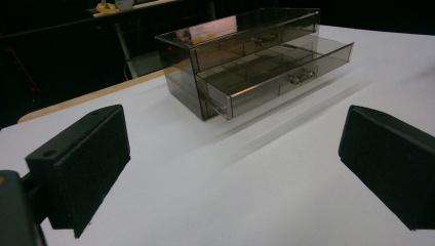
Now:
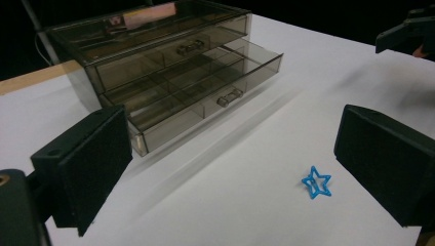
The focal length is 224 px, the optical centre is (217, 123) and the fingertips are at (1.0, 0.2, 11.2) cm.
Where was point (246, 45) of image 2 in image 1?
[315, 40]
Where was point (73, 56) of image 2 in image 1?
[178, 46]
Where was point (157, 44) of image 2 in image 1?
[240, 35]
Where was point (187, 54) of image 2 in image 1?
[263, 45]
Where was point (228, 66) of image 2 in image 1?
[297, 60]
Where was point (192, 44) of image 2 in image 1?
[268, 36]
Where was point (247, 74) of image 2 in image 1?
[318, 58]
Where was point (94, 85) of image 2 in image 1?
[193, 66]
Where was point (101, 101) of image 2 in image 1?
[195, 79]
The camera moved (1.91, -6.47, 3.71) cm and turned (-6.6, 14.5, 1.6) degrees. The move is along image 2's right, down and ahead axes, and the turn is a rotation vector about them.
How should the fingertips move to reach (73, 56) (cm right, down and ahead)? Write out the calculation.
Same point in image 1: (178, 46)
Lens distortion: small
With the camera's turn undone = (178, 46) rotated by (6.6, -14.5, -1.6) degrees = (109, 10)
Shift in y = 10 - 56 = -46 px
Pixels from centre = 10 - 123 = -113 px
Depth = (focal length * move down - pixels from centre * move ahead) / shift = (224 * (-6.47) - (-113) * 3.71) / (-46) = (-1449.28 - (-419.23)) / (-46) = -1030.05 / (-46) = 22.4 cm
Right of the camera ≈ -14.6 cm
Down from the camera ≈ -6.7 cm
Offset = (right, down, depth) - fingertips = (-14.6, -6.7, 22.4) - (1.0, 0.2, 11.2) = (-15.6, -6.9, 11.2) cm
If I closed now, would that point be between the fingertips? no
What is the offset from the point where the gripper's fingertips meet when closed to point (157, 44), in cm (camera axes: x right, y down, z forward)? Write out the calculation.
Same point in image 1: (240, 35)
Lens distortion: small
With the camera's turn undone = (240, 35) rotated by (6.6, -14.5, -1.6) degrees = (180, 3)
Shift in y = 3 - 44 = -41 px
Pixels from centre = 3 - 123 = -120 px
Depth = (focal length * move down - pixels from centre * move ahead) / shift = (224 * (-6.47) - (-120) * 3.71) / (-41) = (-1449.28 - (-445.2)) / (-41) = -1004.08 / (-41) = 24.5 cm
Right of the camera = (x - centre x) * depth / focal length = (157 - 217) * 24.5 / 224 = -6.6 cm
Down from the camera = (y - centre y) * depth / focal length = (44 - 123) * 24.5 / 224 = -8.6 cm
Offset = (right, down, depth) - fingertips = (-6.6, -8.6, 24.5) - (1.0, 0.2, 11.2) = (-7.6, -8.8, 13.3) cm
If I closed now, would that point be between the fingertips? no
